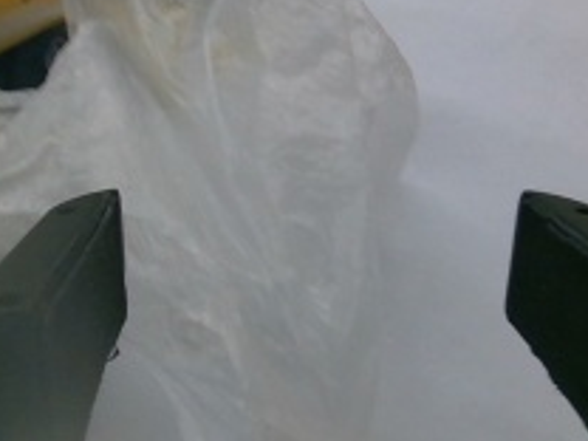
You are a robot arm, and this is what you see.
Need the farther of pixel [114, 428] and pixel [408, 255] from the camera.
Pixel [408, 255]
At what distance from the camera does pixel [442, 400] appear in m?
0.211 meters
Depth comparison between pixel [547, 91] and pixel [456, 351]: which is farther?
Pixel [547, 91]
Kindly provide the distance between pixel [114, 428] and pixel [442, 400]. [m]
0.115 meters
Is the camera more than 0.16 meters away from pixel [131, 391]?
Yes
